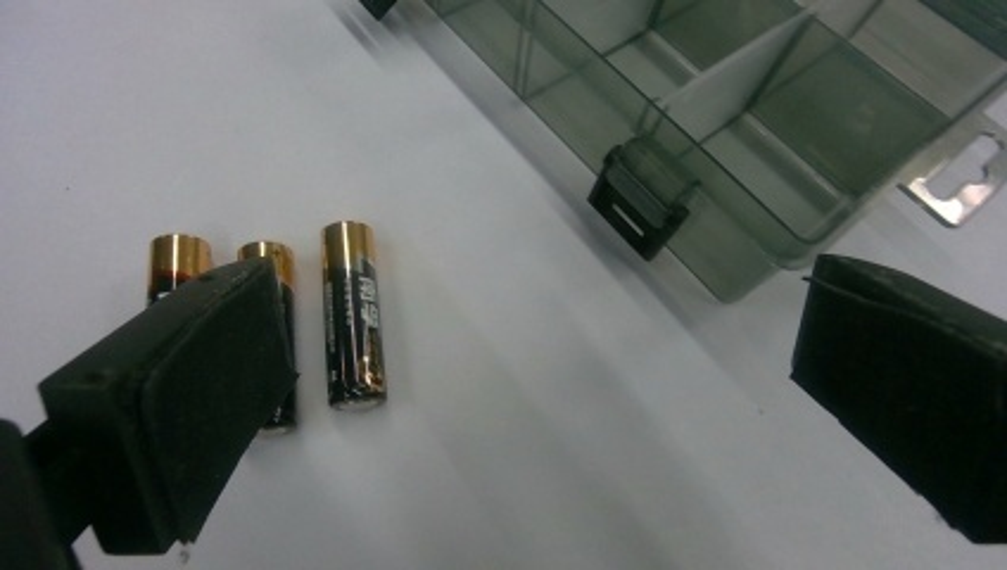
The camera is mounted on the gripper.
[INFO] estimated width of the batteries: 13 mm
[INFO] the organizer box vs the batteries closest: The batteries
